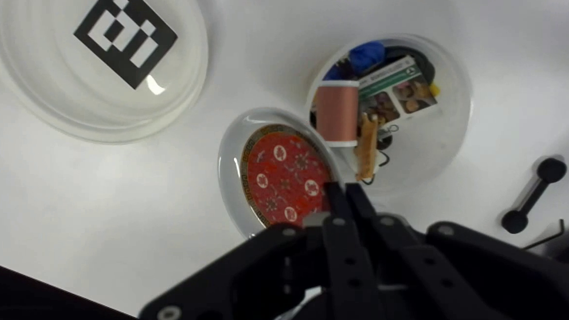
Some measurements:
farther from lens, the white plate near (64, 95) or the counter near (160, 202) ... The counter.
more remote of the point at (302, 36) and the point at (439, 162) ... The point at (439, 162).
distance from camera to the point at (221, 268) ... 10.1 centimeters.
